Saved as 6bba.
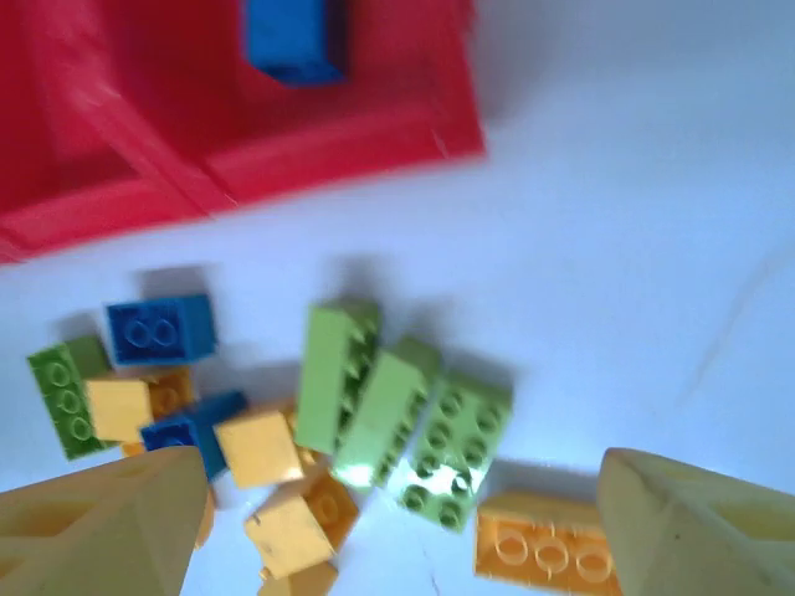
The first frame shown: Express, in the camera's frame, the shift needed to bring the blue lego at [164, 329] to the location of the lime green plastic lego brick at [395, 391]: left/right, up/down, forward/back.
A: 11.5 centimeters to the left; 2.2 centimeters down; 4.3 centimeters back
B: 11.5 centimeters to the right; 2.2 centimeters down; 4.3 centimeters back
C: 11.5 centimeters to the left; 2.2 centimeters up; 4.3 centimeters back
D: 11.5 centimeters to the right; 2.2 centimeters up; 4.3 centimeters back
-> B
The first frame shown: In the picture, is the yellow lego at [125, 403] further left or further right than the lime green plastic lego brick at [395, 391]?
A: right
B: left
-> B
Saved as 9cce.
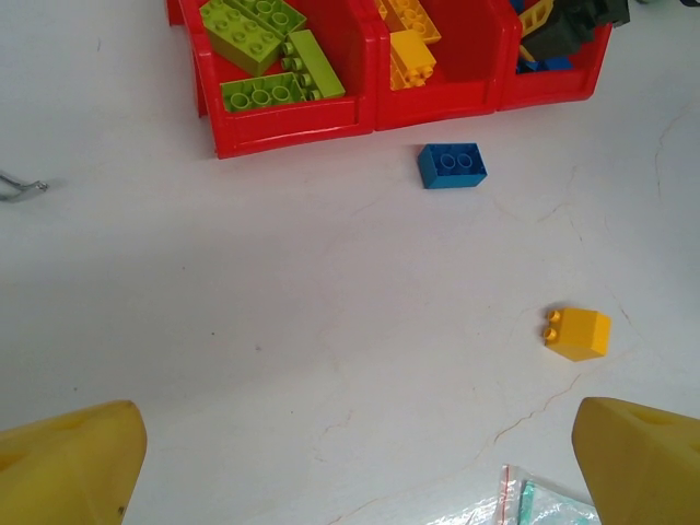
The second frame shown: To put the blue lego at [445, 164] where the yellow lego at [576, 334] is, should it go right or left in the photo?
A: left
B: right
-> B
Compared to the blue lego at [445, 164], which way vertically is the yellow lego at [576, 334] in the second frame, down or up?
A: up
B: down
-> B
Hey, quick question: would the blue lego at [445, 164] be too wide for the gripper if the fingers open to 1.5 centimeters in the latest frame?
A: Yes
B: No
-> A
